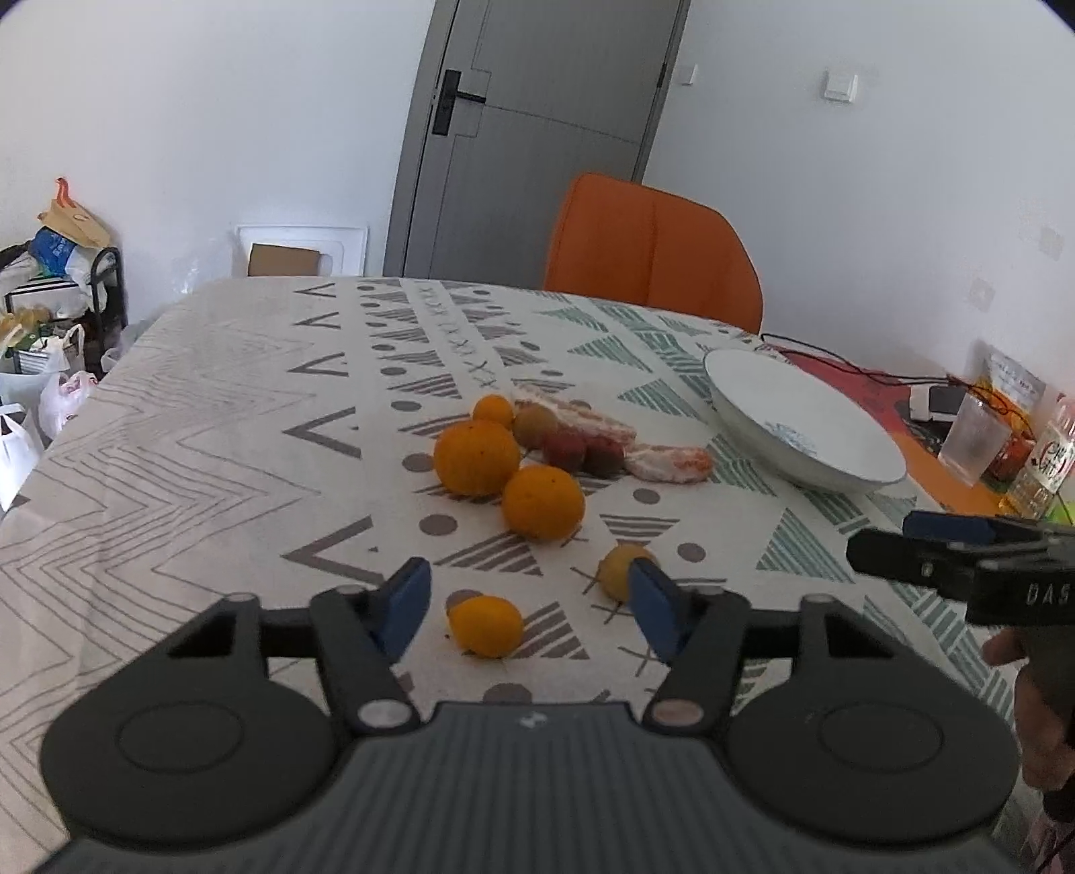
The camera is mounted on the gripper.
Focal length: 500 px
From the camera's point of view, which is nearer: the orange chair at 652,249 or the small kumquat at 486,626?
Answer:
the small kumquat
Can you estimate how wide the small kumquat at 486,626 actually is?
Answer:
2.7 centimetres
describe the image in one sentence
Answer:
A gripper faces a table with a patterned cloth, where several orange and reddish fruits sit near a white dish, with a chair and a grey door behind.
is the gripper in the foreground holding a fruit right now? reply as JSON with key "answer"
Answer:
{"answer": "no"}
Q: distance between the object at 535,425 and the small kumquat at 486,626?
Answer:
14.4 centimetres
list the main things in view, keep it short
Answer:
fruits, white dish, tablecloth, chair, door, plastic bags, clear cup, bottle, grippers
